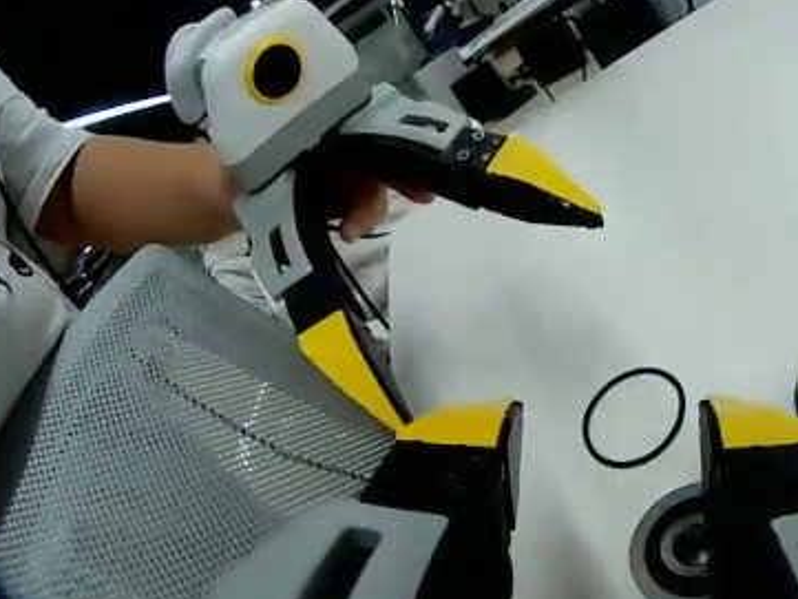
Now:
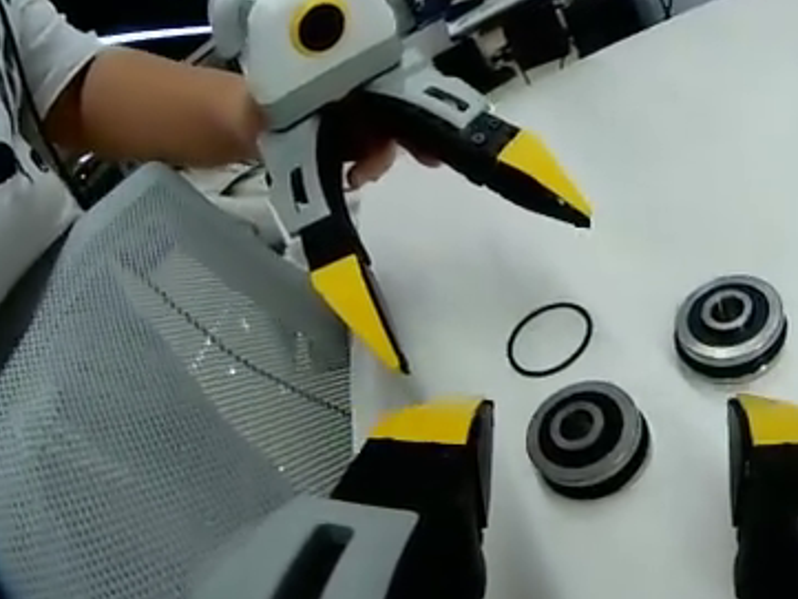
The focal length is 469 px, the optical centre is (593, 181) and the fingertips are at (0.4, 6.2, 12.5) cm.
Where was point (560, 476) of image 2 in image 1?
out of view
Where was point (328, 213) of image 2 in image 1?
[310, 270]
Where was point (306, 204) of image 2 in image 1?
[288, 265]
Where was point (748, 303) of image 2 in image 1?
out of view
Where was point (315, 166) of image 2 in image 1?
[293, 223]
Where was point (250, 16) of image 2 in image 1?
[203, 73]
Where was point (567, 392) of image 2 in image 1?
[673, 499]
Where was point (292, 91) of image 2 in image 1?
[260, 146]
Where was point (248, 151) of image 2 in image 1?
[234, 219]
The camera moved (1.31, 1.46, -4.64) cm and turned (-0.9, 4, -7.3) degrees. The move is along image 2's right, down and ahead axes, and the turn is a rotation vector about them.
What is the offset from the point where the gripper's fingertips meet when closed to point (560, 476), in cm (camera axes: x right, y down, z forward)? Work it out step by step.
Match in image 1: out of view, so can't triangulate
Estimated depth ≈ 13.2 cm
Right of the camera ≈ -1.1 cm
Down from the camera ≈ 9.7 cm
From the fingertips = (right, down, depth) − fingertips = (-1.1, 9.7, 13.2) − (0.4, 6.2, 12.5) = (-1.5, 3.5, 0.7) cm
Is that point where the fingertips would close? no
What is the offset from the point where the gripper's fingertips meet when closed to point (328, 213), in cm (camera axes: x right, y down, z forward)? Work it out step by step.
Match in image 1: (310, 270)
Lens distortion: too large to triangulate
Estimated depth ≈ 17.0 cm
Right of the camera ≈ -10.9 cm
Down from the camera ≈ 1.3 cm
From the fingertips = (right, down, depth) − fingertips = (-10.9, 1.3, 17.0) − (0.4, 6.2, 12.5) = (-11.3, -4.9, 4.5) cm
Is that point where the fingertips would close? no
